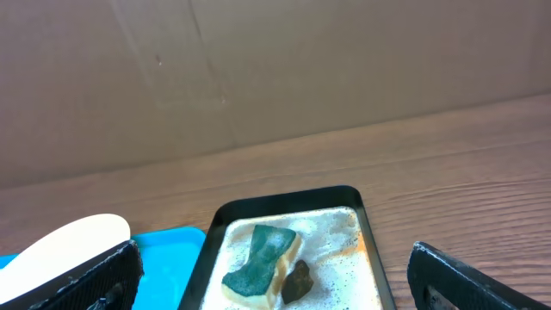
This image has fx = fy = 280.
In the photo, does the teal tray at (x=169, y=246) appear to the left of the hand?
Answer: yes
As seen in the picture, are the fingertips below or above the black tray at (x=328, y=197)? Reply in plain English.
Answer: In the picture, the fingertips are below the black tray at (x=328, y=197).
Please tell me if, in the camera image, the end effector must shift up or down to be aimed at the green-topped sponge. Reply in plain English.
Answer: Down, as the camera sees it.
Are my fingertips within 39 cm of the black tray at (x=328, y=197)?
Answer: yes
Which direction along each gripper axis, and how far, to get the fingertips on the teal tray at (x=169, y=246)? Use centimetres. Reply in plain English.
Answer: The hand-frame displacement from the fingertips to the teal tray at (x=169, y=246) is 14.6 cm left, 20.8 cm down and 22.6 cm forward.
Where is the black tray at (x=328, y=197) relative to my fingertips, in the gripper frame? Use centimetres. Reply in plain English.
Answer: It's 7.1 cm right, 13.3 cm down and 23.8 cm forward in the gripper's frame.
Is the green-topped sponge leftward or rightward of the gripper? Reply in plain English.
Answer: Left for the green-topped sponge.
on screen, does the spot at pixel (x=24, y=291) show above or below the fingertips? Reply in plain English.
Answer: The spot at pixel (x=24, y=291) appears below the fingertips in the photo.
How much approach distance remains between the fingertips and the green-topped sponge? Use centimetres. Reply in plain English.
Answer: Close to 11.8 cm.
